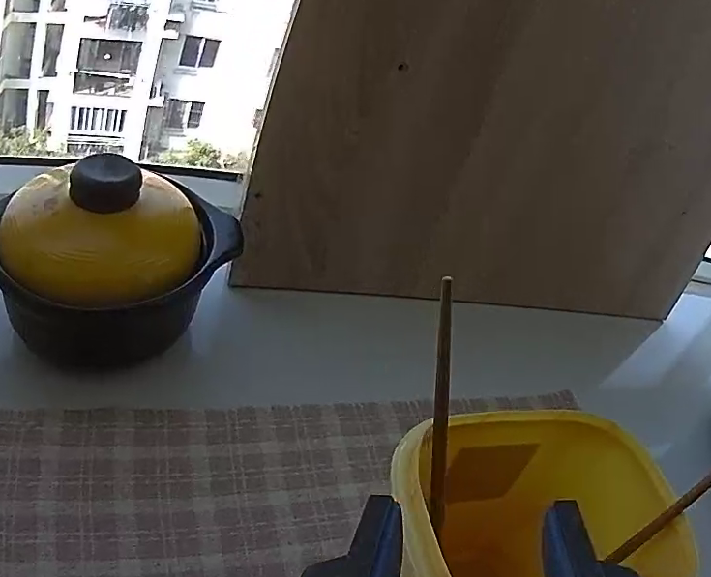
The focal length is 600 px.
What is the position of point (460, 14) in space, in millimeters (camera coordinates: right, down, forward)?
(71, -211, 415)

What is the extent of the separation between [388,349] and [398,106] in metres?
0.199

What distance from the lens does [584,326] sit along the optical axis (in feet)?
2.065

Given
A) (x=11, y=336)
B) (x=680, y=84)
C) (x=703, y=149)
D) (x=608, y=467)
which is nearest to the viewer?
(x=608, y=467)

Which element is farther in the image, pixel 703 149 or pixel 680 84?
pixel 703 149

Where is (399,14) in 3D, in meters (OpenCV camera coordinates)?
(0.025, -0.202, 0.405)

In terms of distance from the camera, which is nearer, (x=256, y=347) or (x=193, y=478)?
(x=193, y=478)

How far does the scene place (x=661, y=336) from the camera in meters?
0.675

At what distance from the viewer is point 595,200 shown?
1.837 feet

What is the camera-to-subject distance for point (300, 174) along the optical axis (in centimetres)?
46.1

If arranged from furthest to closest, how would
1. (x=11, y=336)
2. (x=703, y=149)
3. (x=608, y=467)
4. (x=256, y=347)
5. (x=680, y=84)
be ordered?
(x=703, y=149) → (x=680, y=84) → (x=256, y=347) → (x=11, y=336) → (x=608, y=467)

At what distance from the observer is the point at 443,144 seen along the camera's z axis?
0.481 meters

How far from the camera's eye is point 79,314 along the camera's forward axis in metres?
0.330

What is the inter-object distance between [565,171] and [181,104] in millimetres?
365

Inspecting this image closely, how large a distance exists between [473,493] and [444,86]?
307 mm

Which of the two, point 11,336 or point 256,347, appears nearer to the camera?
point 11,336

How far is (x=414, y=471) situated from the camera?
227 mm

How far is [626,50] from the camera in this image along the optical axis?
0.465 m

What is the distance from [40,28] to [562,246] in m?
0.548

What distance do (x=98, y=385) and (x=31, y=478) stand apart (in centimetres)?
8.7

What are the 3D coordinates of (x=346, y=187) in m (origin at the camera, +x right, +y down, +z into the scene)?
(-0.008, -0.081, 0.480)

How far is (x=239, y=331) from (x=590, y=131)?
35.6 centimetres

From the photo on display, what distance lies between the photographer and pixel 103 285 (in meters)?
0.344
